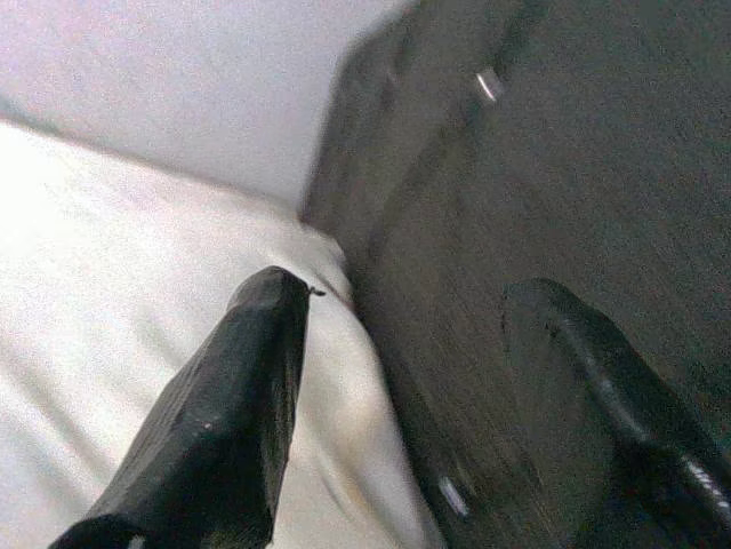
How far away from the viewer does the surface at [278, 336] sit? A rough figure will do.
72 millimetres.

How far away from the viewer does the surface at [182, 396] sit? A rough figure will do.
62 millimetres.

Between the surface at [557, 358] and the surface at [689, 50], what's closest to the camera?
The surface at [557, 358].

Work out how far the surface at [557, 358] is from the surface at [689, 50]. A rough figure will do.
139 millimetres.

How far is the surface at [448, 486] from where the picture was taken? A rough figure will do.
217 millimetres.

